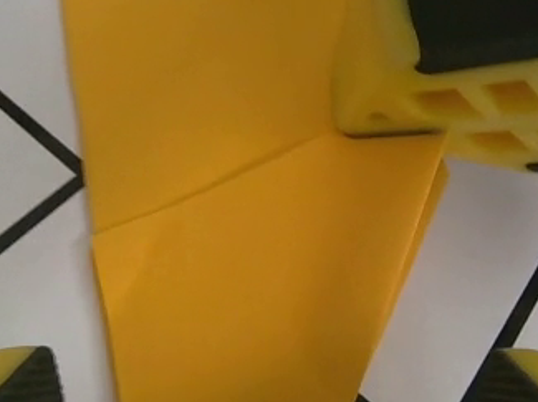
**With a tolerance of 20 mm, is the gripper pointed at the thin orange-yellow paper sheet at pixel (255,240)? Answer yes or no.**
Yes

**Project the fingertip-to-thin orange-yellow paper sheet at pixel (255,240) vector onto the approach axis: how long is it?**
Around 45 mm

